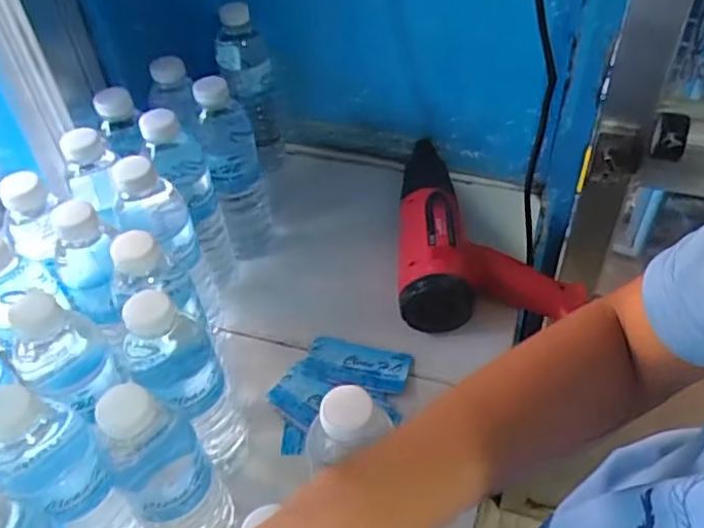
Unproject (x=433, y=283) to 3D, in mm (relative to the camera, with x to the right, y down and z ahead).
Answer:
(79, 19, 614)

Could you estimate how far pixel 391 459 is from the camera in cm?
28.3

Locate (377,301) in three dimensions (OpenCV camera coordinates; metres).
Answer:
(0.029, 0.041, 0.711)

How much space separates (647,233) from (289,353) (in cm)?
45.0

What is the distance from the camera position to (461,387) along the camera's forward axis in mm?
335

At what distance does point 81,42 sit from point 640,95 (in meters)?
0.564

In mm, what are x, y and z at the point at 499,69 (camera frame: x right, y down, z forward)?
(217, -285, 936)

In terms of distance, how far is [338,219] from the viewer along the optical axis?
0.809 metres

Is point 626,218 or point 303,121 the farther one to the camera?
point 303,121

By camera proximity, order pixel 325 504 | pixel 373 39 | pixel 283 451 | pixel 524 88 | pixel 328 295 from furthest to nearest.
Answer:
pixel 524 88 > pixel 373 39 > pixel 328 295 > pixel 283 451 > pixel 325 504

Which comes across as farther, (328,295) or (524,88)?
(524,88)

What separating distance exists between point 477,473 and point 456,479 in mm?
11

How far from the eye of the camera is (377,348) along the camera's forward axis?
0.654 m

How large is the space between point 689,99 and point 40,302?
0.626 meters

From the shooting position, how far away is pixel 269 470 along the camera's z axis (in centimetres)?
57.9

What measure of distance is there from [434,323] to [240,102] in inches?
14.82

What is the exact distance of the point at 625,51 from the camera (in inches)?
24.60

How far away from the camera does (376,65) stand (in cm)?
89.8

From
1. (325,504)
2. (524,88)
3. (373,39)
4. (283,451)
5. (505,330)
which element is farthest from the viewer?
(524,88)

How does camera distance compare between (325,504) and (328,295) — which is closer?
(325,504)

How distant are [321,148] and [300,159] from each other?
0.034 m

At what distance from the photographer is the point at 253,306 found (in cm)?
70.9

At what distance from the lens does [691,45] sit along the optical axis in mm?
620
